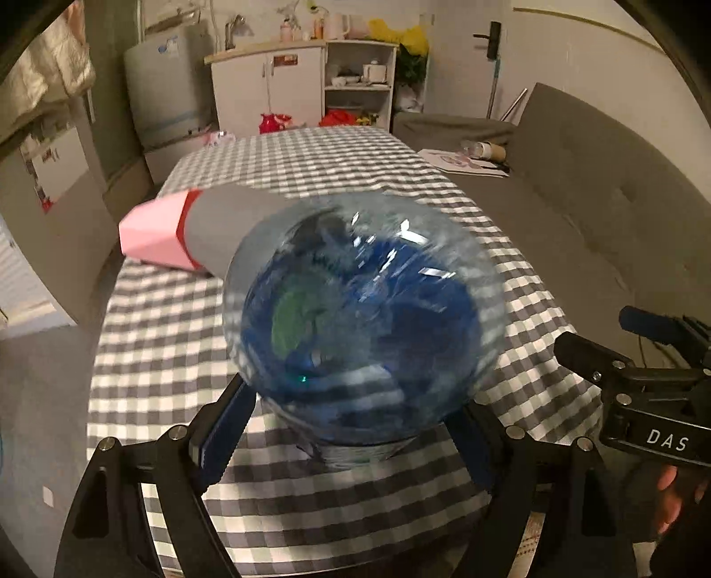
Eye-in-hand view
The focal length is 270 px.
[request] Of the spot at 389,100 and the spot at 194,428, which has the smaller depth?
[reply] spot at 194,428
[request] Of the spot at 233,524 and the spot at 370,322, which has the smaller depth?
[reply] spot at 370,322
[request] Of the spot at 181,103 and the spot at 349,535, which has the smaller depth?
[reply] spot at 349,535
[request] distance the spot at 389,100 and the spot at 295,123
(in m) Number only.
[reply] 0.744
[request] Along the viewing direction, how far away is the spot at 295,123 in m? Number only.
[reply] 1.321
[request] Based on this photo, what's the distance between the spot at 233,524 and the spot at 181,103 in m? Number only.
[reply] 1.907
